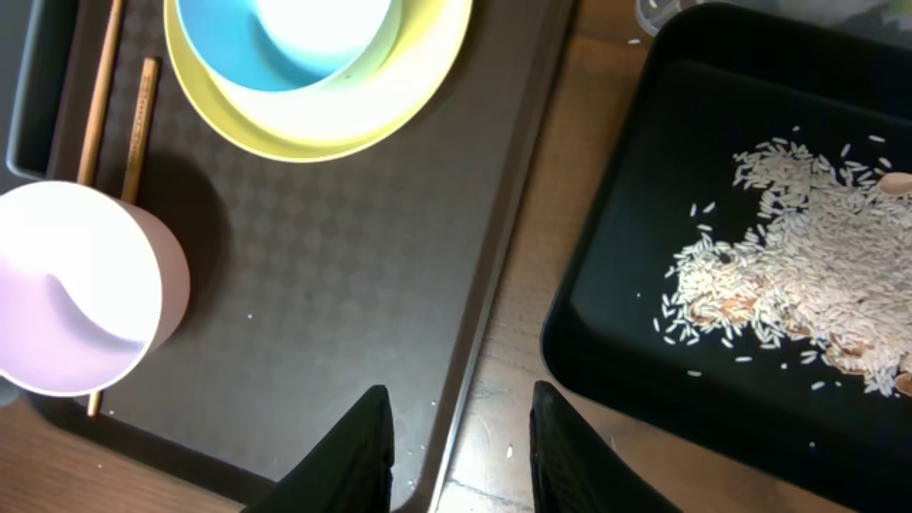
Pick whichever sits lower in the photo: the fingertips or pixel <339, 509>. pixel <339, 509>
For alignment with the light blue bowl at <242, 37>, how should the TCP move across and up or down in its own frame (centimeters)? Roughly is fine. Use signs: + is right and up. (-12, 7)
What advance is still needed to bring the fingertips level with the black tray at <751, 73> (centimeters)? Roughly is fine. 18
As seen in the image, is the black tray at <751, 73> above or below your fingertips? above
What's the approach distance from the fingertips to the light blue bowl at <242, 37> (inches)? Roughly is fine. 9
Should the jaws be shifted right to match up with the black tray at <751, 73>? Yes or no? yes
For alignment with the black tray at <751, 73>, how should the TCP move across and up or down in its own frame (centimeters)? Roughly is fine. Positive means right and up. (15, 6)
